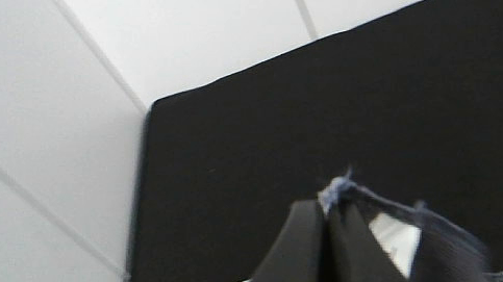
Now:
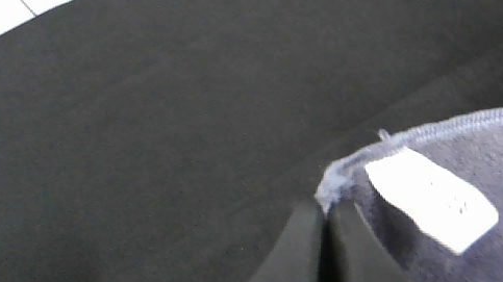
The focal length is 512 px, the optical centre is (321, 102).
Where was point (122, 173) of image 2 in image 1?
[407, 184]
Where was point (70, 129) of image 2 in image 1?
[355, 139]
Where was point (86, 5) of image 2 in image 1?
[362, 34]
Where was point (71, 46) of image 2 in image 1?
[350, 67]
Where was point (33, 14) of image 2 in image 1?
[318, 36]
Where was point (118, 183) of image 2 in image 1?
[404, 193]
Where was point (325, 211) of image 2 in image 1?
on the gripper
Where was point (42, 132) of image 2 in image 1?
[330, 137]
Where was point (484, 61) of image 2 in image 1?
out of view
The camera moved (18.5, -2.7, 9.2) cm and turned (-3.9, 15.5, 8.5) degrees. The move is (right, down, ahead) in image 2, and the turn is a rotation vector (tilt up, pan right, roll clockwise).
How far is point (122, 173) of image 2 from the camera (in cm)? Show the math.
In image 1: (407, 184)
Lens distortion: small
Corrected for the turn = (407, 184) rotated by (3.9, -15.5, -8.5) degrees = (276, 145)
Parallax in x = 276 - 122 = 154 px
Pixels from centre = 276 - 321 = -45 px
Depth = (focal length * move right - pixels from centre * move ahead) / parallax = (512 * 18.5 - (-45) * 9.2) / 154 = (9472 - (-414)) / 154 = 9886 / 154 = 64.2 cm
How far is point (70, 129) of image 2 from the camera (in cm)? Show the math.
In image 1: (355, 139)
Lens distortion: small
Corrected for the turn = (355, 139) rotated by (3.9, -15.5, -8.5) degrees = (218, 109)
Parallax in x = 218 - 70 = 148 px
Pixels from centre = 218 - 321 = -103 px
Depth = (focal length * move right - pixels from centre * move ahead) / parallax = (512 * 18.5 - (-103) * 9.2) / 148 = (9472 - (-947.6)) / 148 = 10419.6 / 148 = 70.4 cm
